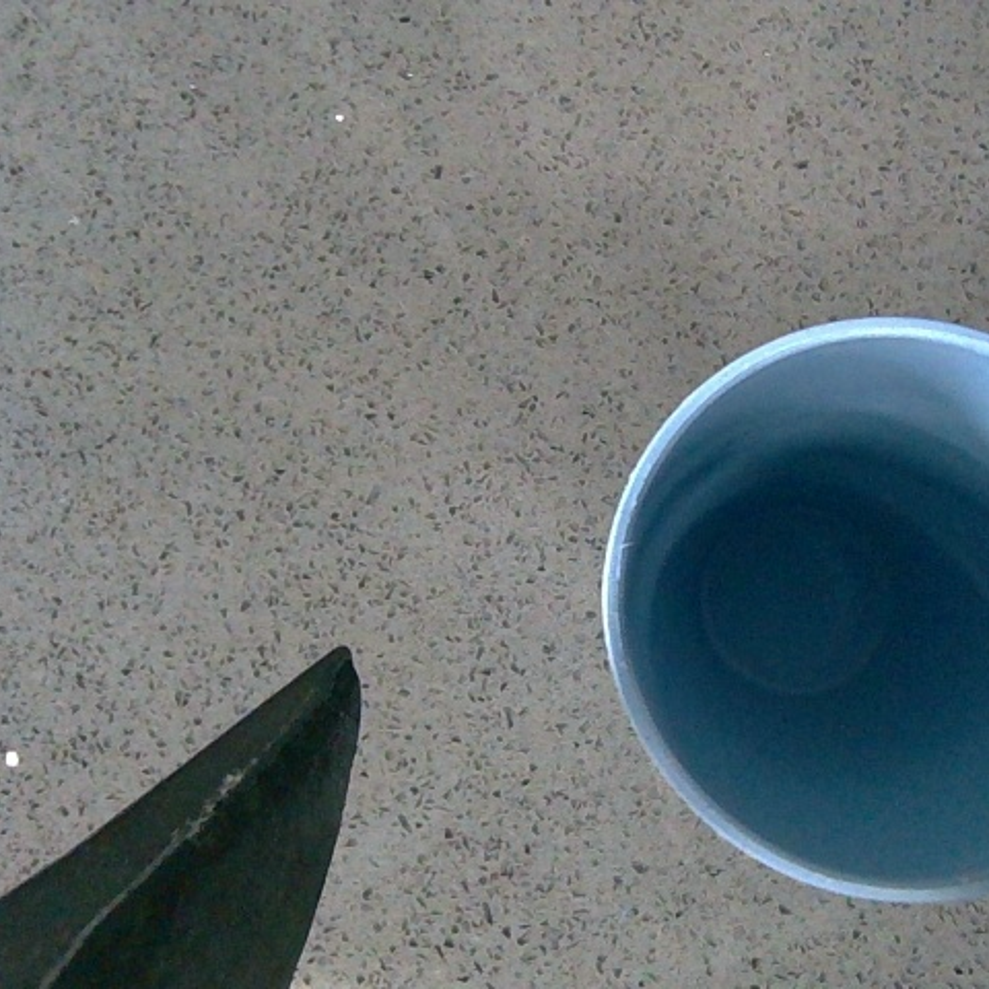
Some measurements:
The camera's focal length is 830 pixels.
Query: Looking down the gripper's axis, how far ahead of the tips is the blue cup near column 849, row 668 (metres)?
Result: I'd say 0.082 metres.
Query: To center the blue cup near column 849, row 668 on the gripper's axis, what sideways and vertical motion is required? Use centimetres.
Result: It's 5.1 centimetres right and 6.9 centimetres down.
